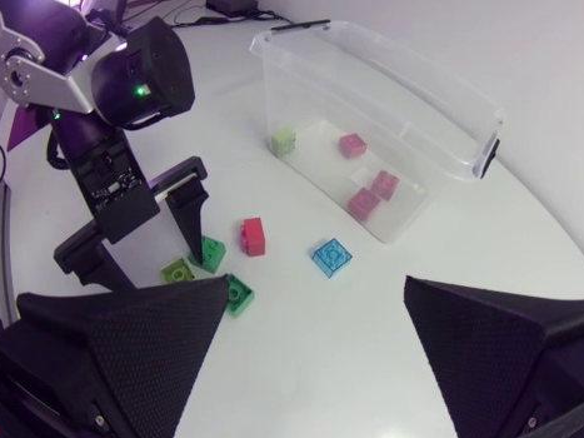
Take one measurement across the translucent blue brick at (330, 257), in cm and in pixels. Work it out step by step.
Actual size ≈ 3.4 cm
Opposite edges: (320, 267), (343, 247)
Apparent size = √((343 - 320)² + (267 - 247)²) = 30 px
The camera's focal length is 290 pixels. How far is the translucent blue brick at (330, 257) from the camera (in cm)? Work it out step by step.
Distance = focal length × actual size / apparent size = 290 × 3.4 / 30 = 32.9 cm
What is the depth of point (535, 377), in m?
0.035
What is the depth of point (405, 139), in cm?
22.0
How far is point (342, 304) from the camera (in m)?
0.302
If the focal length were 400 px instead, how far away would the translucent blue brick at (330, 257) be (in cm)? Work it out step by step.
Distance = focal length × actual size / apparent size = 400 × 3.4 / 30 = 45.3 cm
